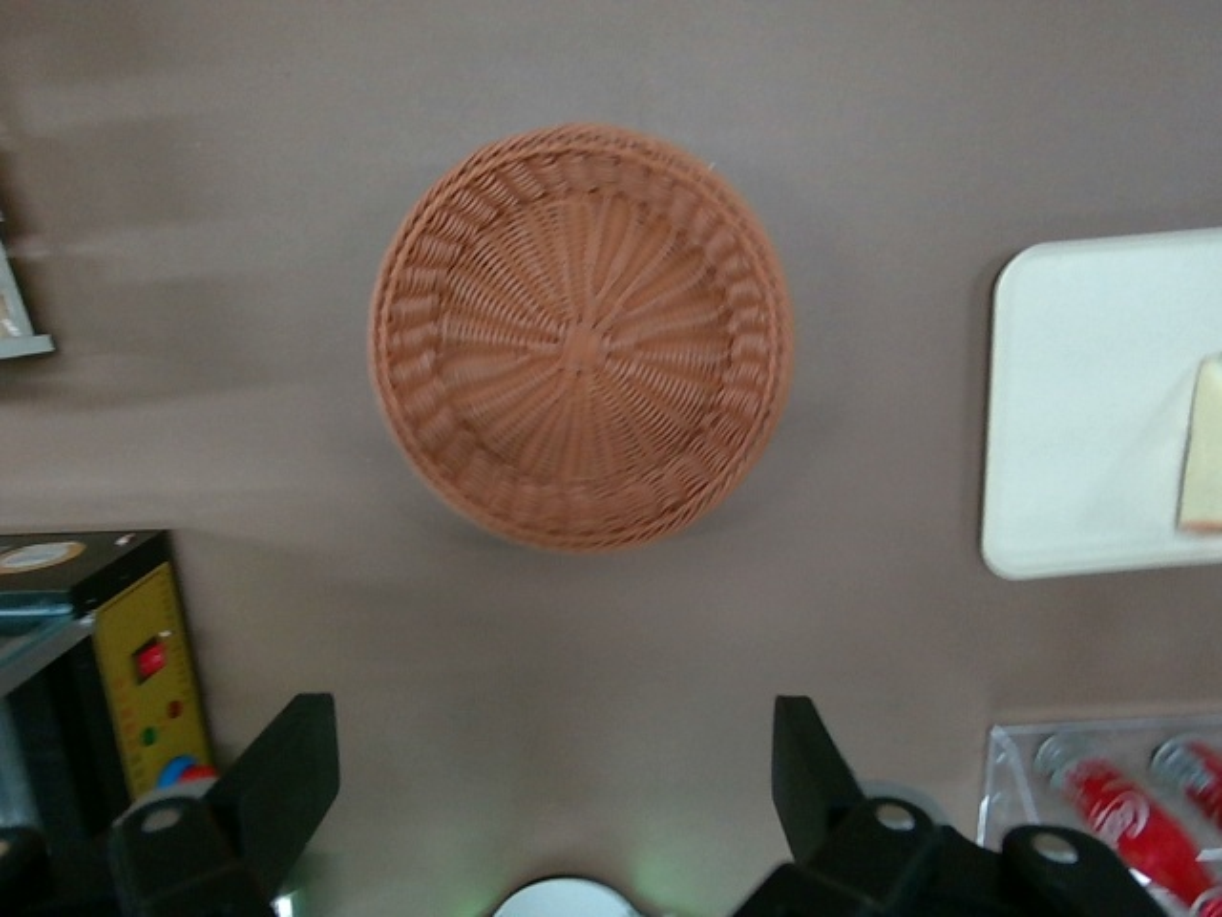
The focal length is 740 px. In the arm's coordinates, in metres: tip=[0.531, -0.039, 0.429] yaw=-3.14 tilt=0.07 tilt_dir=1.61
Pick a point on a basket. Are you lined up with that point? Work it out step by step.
Basket: pixel (581, 339)
Spot straight below the gripper: (595, 407)
Gap right in the image ≈ -0.010 m
Gap up in the image ≈ 0.052 m
Image right, in the arm's axes = (cos(yaw), sin(yaw)) = (cos(-3.14), sin(-3.14)) = (-1.000, -0.002)
Image up, in the arm's axes = (-sin(yaw), cos(yaw)) = (0.002, -1.000)
Move = gap right · image right + gap up · image up = -0.010 · (-1.000, -0.002) + 0.052 · (0.002, -1.000) = (0.010, -0.052) m
Target = tip + move = (0.531, -0.039) + (0.010, -0.052) = (0.541, -0.091) m
Length of the move = √(0.010² + (-0.052)²) = 0.053 m
Lined up (within 0.02 m)? 0.053 ≥ 0.02, so no
